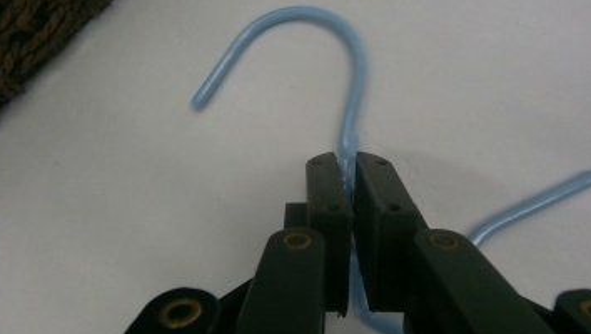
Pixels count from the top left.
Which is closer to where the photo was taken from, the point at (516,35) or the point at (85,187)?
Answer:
The point at (516,35) is closest.
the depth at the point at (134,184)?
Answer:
It's roughly 129 mm from the lens.
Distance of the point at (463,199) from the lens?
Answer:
107 mm from the camera.
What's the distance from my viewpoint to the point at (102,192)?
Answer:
I'd say 131 mm.
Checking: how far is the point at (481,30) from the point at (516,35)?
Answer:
About 11 mm apart.
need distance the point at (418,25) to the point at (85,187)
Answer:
Best guess: 129 mm.
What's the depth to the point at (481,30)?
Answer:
The point at (481,30) sits about 115 mm away.
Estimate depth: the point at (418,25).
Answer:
The depth is 119 mm.
